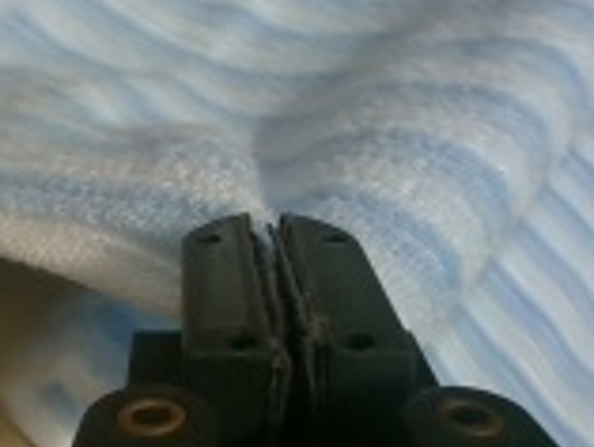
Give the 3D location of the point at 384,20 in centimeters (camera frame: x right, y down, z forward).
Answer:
(2.3, -5.6, 23.6)

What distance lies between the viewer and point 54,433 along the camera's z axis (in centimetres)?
17.0

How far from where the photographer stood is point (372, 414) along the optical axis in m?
0.082

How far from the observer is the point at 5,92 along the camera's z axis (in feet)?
0.609

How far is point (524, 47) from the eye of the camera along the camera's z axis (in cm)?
19.7

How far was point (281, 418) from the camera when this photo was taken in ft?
0.280

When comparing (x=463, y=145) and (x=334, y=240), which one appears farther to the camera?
(x=463, y=145)

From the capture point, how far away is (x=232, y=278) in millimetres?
97

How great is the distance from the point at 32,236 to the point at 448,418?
0.086 metres

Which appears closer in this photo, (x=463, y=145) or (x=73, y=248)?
(x=73, y=248)

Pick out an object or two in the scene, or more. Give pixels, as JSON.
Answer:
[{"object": "lifted towel", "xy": [368, 92]}]

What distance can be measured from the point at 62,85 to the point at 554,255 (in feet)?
0.499

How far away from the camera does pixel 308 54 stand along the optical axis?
227mm

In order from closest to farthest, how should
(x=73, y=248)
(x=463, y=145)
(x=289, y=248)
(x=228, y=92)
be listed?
(x=289, y=248)
(x=73, y=248)
(x=463, y=145)
(x=228, y=92)

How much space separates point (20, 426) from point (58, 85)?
3.13 inches

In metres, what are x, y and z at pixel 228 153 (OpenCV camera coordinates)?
(-0.012, -0.012, 0.141)

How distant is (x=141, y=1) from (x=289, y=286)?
5.56 inches

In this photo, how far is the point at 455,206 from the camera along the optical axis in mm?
166
